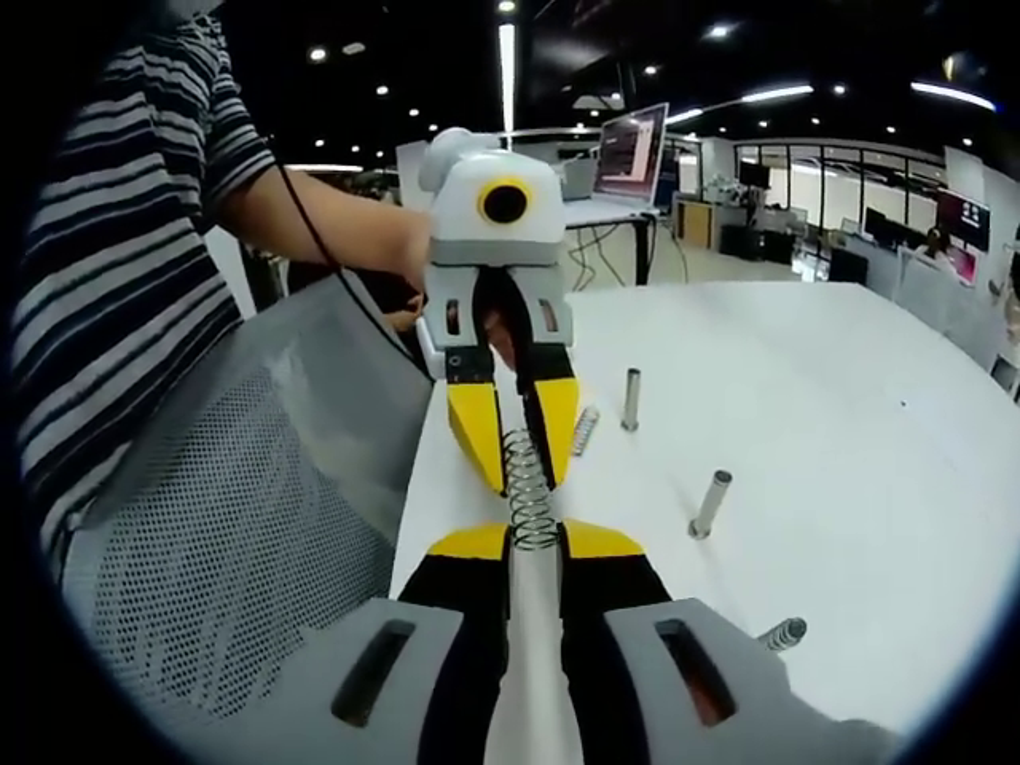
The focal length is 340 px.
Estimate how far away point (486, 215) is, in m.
0.159
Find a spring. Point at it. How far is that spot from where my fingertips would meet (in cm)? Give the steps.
Where the fingertips would meet: at (532, 532), depth ≈ 12.5 cm
Spring: at (533, 525), depth ≈ 12.2 cm
Ahead = object depth − fingertip depth = 12.2 − 12.5 = -0.3 cm
Right of the fingertips ≈ 0.0 cm
Down from the fingertips ≈ -0.5 cm
Straight-line distance = √(ahead² + right² + down²) = √((-0.3)² + 0.0² + (-0.5)²) = 0.6 cm
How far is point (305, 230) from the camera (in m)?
0.240
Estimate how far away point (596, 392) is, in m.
0.349
